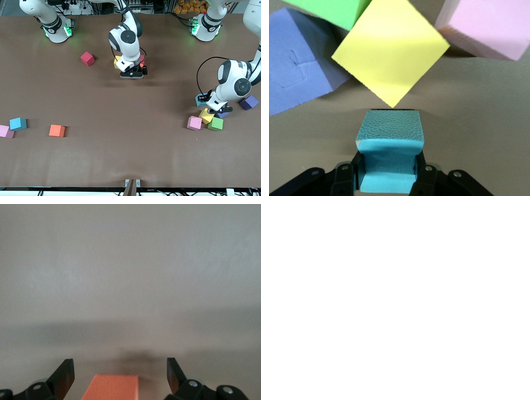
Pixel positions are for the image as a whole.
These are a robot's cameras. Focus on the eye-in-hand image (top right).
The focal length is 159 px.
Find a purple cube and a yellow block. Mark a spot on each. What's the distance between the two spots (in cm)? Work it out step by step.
Purple cube: pixel (293, 78), depth ≈ 11.8 cm
Yellow block: pixel (390, 49), depth ≈ 11.3 cm
Difference across the image ≈ 7.6 cm
Depth difference = 11.8 − 11.3 = 0.5 cm
Distance = √(difference across the image² + depth difference²) = √(7.6² + 0.5²) = 7.6 cm
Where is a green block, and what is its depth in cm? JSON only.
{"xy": [330, 10], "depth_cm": 10.5}
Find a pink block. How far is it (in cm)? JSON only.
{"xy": [491, 26], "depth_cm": 10.8}
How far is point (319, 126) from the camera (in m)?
0.20
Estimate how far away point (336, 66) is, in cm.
14.3
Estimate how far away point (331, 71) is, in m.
0.13
